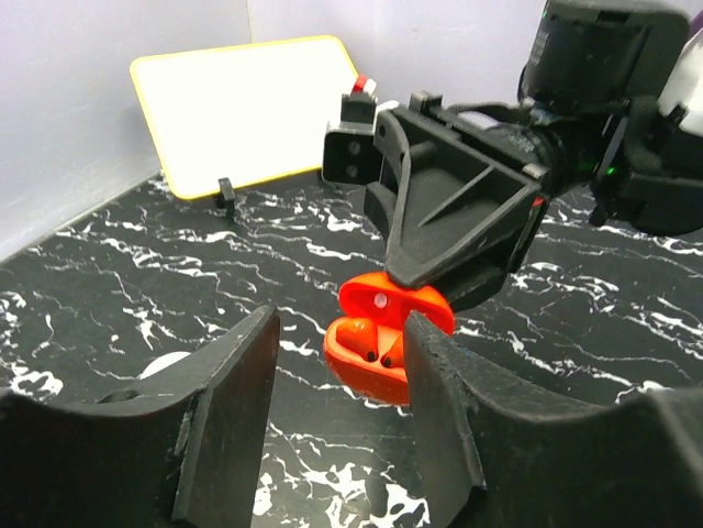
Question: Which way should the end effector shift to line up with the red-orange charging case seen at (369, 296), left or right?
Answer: Right.

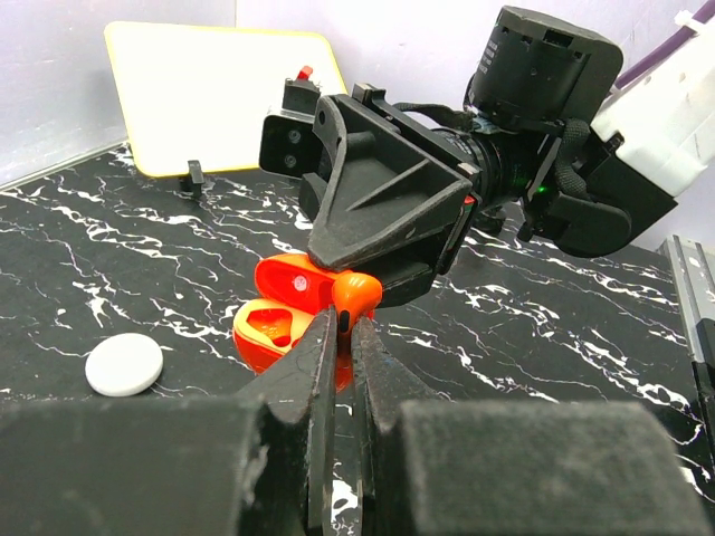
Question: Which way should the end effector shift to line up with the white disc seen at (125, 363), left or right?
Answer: Left.

